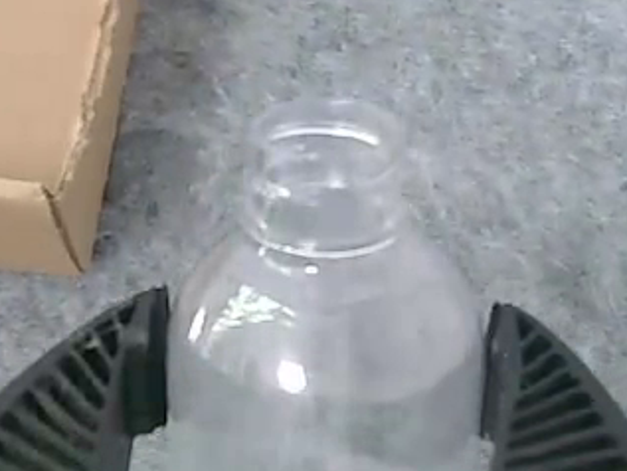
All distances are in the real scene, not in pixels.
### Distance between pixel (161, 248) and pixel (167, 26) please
Straight line: 6.9cm.

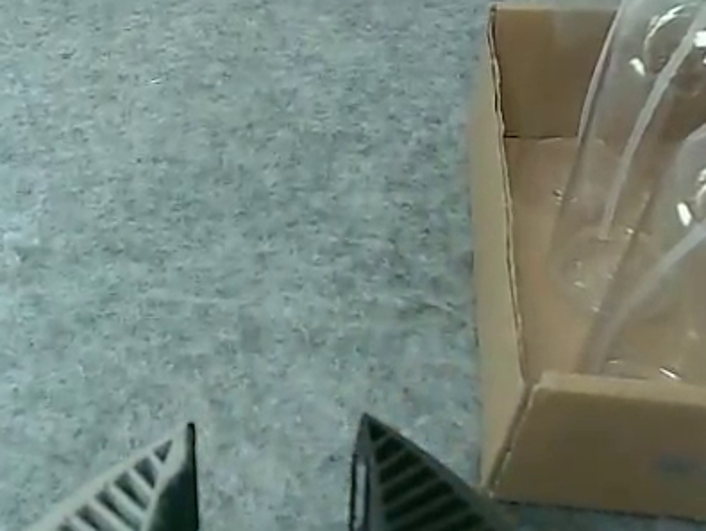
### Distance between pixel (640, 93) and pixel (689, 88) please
Straight line: 1.1cm.

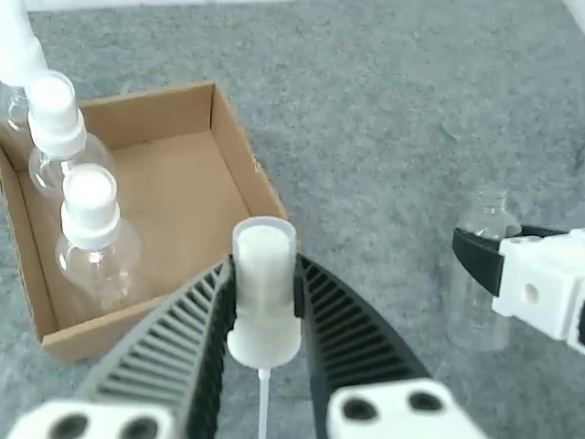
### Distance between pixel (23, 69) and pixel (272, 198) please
Straight line: 16.1cm.

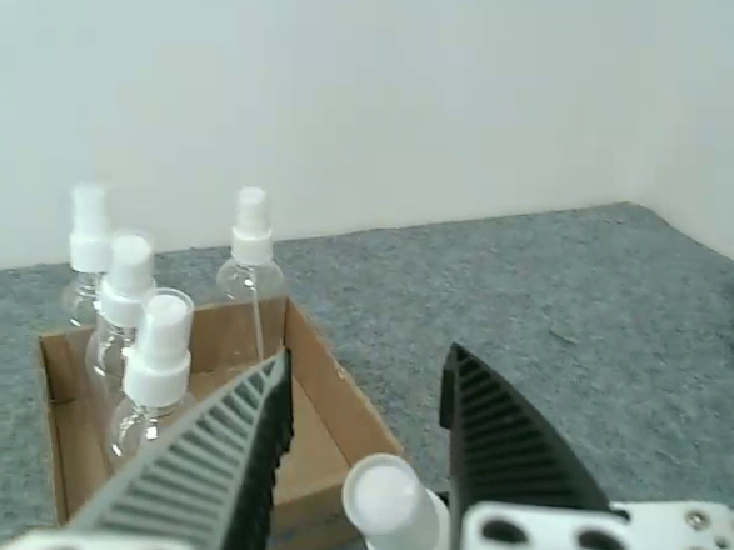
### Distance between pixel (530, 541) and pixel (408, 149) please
Straight line: 55.0cm.

